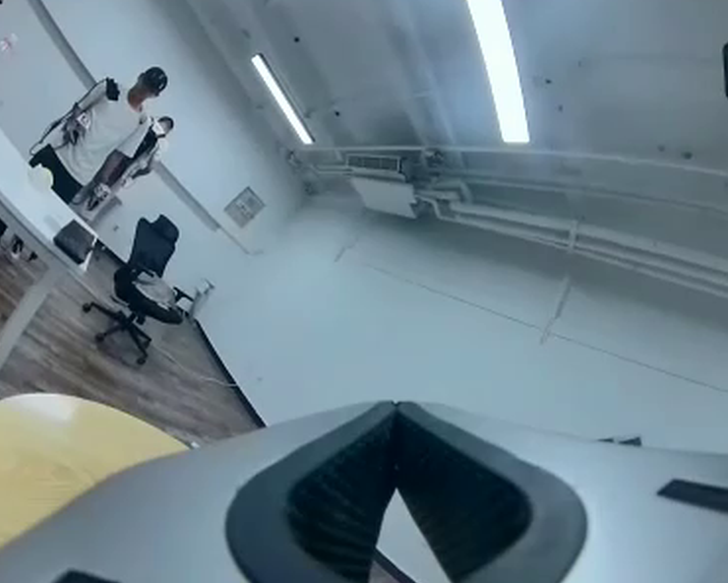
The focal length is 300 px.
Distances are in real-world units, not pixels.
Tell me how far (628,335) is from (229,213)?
19.067ft

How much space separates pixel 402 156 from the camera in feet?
10.579

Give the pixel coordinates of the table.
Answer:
(26, 469)

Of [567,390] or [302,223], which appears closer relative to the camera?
[567,390]

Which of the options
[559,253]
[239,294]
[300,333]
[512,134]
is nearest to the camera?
[512,134]

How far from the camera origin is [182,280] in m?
4.835

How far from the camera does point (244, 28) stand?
3.183 meters

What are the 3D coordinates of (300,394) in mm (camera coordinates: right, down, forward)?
(-721, 1164, 3318)

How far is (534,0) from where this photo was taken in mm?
1467

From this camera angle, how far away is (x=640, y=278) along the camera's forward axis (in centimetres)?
214.6

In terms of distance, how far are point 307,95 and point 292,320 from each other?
3.203 m

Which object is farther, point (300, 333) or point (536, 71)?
point (300, 333)

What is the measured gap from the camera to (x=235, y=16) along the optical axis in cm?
304.7

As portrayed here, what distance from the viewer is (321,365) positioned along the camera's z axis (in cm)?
340.4

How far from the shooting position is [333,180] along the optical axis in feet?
16.716

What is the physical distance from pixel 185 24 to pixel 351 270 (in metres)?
4.639

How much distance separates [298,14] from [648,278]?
16.140 ft

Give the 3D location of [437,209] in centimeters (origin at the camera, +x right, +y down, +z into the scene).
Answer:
(82.7, -91.5, 318.0)
